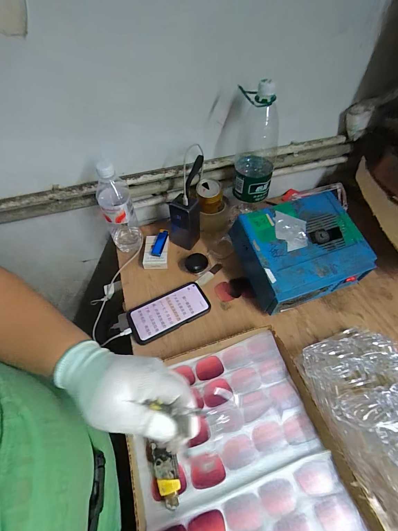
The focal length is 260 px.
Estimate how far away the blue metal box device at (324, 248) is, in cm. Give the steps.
Edge pixels: (242, 272), (358, 229)
Real size across the line of sight: about 26.6 cm
Apparent size = sqrt((358 - 242)^2 + (272 - 229)^2) = 124 px
Depth = focal length * real size / apparent size = 260 * 26.6 / 124 = 55.8 cm
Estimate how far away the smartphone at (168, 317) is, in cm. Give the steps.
Edge pixels: (131, 330), (204, 294)
Real size across the line of sight: about 17.1 cm
Apparent size = sqrt((204 - 131)^2 + (330 - 294)^2) = 81 px
Depth = focal length * real size / apparent size = 260 * 17.1 / 81 = 54.9 cm
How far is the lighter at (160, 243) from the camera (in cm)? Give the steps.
Edge pixels: (164, 230), (154, 256)
Real size across the line of sight: about 6.8 cm
Apparent size = sqrt((164 - 154)^2 + (256 - 230)^2) = 28 px
Depth = focal length * real size / apparent size = 260 * 6.8 / 28 = 63.1 cm
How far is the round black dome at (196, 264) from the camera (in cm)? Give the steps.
Edge pixels: (184, 263), (208, 263)
Real size across the line of sight: about 5.7 cm
Apparent size = 208 - 184 = 24 px
Depth = focal length * real size / apparent size = 260 * 5.7 / 24 = 61.8 cm
